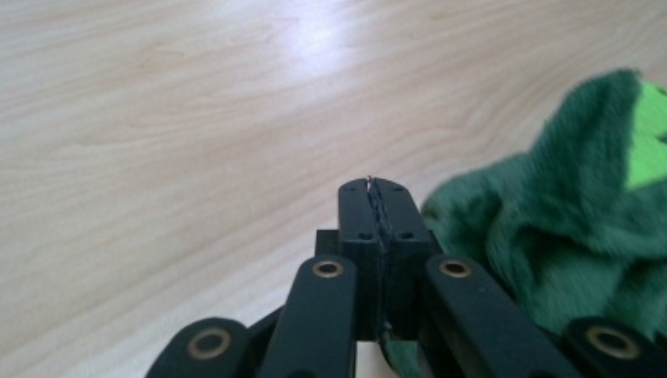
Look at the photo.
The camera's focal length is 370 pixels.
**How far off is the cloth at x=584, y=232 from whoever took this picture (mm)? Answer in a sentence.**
The cloth at x=584, y=232 appears at a camera distance of 138 mm.

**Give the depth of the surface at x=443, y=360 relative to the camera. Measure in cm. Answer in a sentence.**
From the viewpoint of this photo, the surface at x=443, y=360 is 6.6 cm away.

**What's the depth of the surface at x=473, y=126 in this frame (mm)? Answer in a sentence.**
The surface at x=473, y=126 sits 259 mm from the camera.

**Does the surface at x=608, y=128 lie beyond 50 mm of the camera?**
Yes

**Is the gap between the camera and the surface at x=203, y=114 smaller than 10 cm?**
No

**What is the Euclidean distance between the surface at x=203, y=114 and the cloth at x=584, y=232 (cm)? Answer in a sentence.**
The estimated distance from the cloth at x=584, y=232 to the surface at x=203, y=114 is 21.9 cm.

